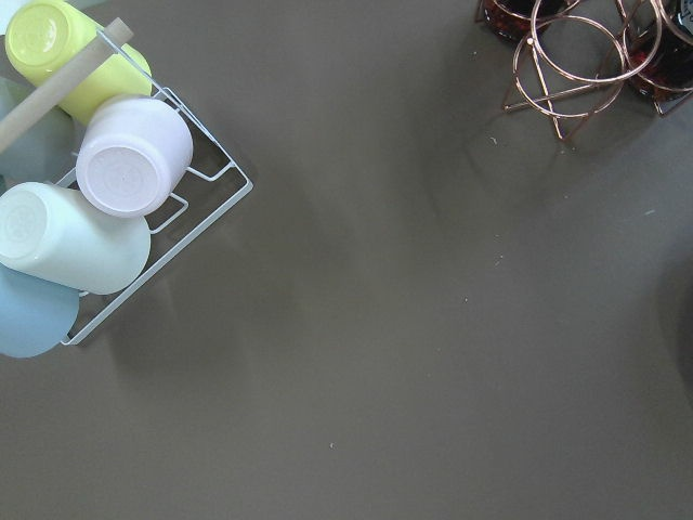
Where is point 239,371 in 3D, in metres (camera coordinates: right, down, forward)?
(-0.096, 0.097, 0.451)

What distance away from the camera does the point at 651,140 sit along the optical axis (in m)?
0.440

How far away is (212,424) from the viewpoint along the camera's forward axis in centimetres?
44.7

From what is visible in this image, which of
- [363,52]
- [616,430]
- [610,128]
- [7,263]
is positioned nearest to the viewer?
[7,263]

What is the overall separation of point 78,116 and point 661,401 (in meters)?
0.514

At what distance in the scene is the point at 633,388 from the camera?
0.416 meters

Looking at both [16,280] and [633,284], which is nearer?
[16,280]

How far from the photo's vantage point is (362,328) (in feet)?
1.459

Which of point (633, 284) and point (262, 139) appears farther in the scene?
point (262, 139)

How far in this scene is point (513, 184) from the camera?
0.447 metres

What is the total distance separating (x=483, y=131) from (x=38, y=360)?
1.521 ft

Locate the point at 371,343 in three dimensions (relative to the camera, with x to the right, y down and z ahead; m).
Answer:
(0.022, 0.071, 0.442)

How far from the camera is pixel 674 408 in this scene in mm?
410

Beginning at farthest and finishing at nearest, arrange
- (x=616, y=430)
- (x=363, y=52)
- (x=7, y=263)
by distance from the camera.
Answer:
1. (x=363, y=52)
2. (x=616, y=430)
3. (x=7, y=263)

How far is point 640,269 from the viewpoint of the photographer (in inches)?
16.82

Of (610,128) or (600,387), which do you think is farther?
(610,128)

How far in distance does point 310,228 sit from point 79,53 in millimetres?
223

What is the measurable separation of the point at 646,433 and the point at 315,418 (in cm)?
27.4

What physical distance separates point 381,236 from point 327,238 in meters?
0.049

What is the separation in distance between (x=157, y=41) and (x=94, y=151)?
24.5 cm

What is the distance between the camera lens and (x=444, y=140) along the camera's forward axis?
45.9cm

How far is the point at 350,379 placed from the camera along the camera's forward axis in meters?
0.440

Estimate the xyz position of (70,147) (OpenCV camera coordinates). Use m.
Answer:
(-0.224, -0.094, 0.409)
